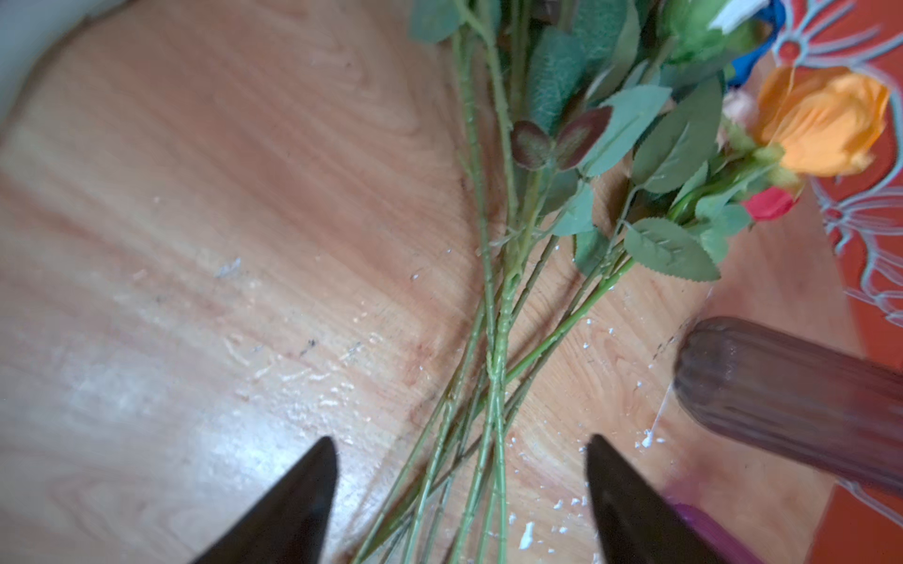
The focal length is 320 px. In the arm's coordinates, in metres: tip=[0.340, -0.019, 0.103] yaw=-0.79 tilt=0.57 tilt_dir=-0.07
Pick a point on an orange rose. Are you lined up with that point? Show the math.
Orange rose: pixel (823, 108)
Spot straight below the gripper: (384, 352)
Gap right in the image ≈ 0.250 m
Gap up in the image ≈ 0.133 m
Image right, in the arm's axes = (cos(yaw), sin(yaw)) = (cos(-0.79), sin(-0.79)) = (0.704, -0.710)
Image up, in the arm's axes = (-sin(yaw), cos(yaw)) = (0.710, 0.704)
Move = gap right × image right + gap up × image up = 0.250 × (0.704, -0.710) + 0.133 × (0.710, 0.704) = (0.270, -0.084) m
Target = tip + move = (0.340, -0.019) + (0.270, -0.084) = (0.610, -0.103) m
Length of the move = √(0.270² + (-0.084)²) = 0.283 m
Lined up (within 0.02 m)? 0.283 ≥ 0.02, so no
